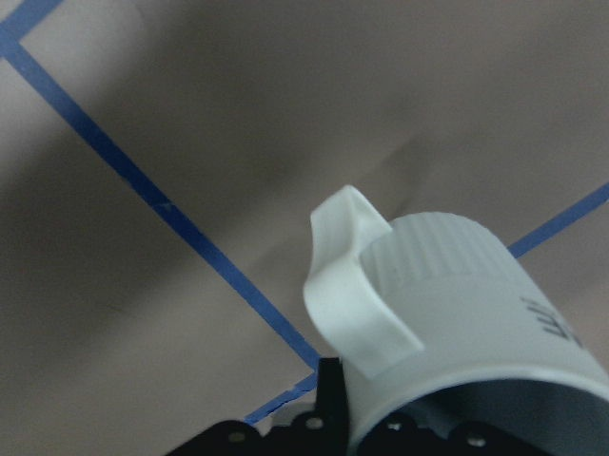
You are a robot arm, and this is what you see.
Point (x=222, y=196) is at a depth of 20.3 cm.
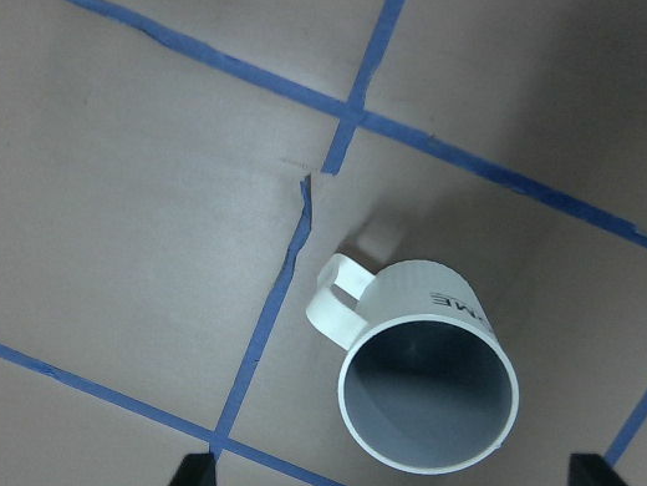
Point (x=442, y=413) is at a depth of 31.4 cm.
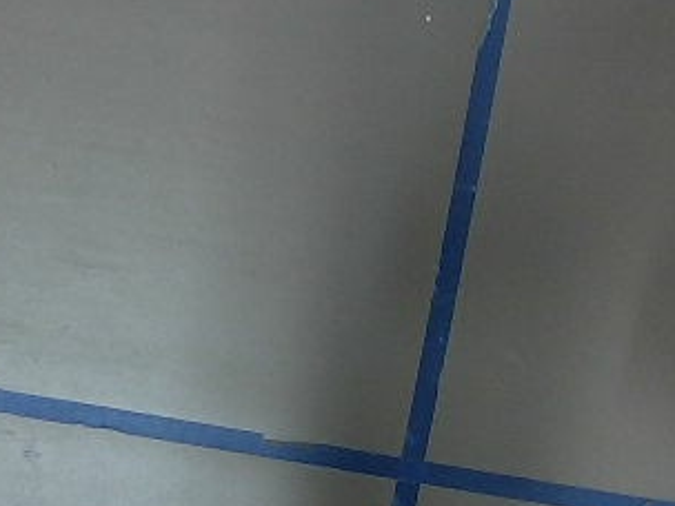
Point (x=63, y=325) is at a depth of 42.5 cm.
